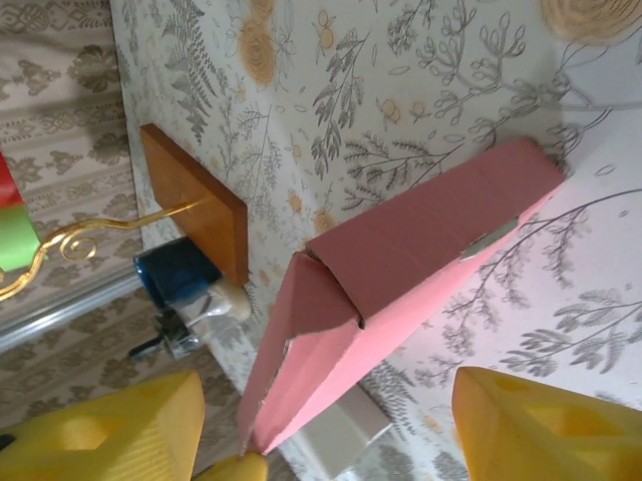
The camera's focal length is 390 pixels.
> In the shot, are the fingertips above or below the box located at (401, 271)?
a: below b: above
a
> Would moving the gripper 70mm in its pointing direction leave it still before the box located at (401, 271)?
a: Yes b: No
b
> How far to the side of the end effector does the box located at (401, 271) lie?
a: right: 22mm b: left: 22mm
a
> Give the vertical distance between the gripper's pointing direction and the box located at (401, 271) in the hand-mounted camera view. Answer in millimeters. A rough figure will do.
Up: 15mm
